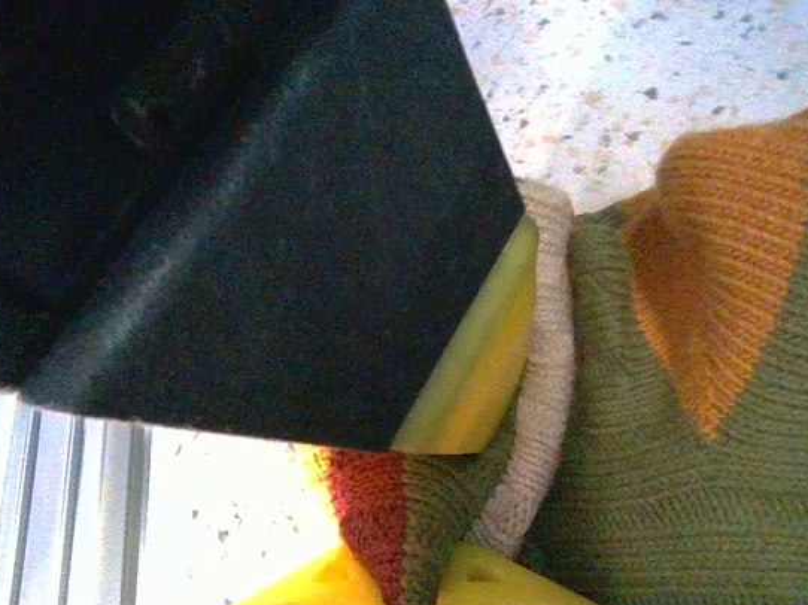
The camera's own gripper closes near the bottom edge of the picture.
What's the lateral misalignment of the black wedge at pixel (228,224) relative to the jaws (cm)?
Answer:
Left: 1.6 cm.
